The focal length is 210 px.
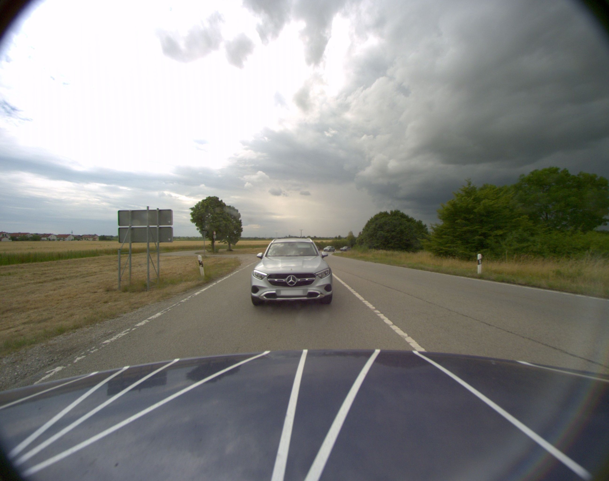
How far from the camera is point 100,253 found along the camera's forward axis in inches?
939

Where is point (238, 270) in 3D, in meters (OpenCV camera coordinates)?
(-3.86, 1.59, 12.36)

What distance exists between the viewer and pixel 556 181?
17904mm

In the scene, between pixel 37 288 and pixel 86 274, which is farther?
pixel 86 274

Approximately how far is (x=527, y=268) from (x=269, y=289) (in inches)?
486

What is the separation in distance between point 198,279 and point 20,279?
914 centimetres

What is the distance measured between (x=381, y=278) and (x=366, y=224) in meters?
38.5

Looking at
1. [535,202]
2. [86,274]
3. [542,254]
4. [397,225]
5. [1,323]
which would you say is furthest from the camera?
[397,225]

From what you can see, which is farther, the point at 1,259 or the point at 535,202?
the point at 535,202

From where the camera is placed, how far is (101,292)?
23.5 feet

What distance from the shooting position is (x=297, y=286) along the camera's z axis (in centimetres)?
458

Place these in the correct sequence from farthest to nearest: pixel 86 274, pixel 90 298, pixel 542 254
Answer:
1. pixel 542 254
2. pixel 86 274
3. pixel 90 298

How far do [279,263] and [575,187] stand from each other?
25514mm

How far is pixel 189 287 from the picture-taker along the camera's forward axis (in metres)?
7.73

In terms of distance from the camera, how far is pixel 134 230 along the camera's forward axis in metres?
8.01

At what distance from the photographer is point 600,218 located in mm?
16889

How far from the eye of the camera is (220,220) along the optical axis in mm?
30944

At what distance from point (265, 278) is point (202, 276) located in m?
5.26

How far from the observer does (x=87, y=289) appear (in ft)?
26.5

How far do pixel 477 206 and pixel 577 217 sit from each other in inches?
255

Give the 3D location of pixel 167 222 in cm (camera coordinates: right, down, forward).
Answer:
(-515, -75, 796)

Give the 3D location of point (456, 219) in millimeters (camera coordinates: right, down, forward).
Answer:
(12199, -1869, 17266)
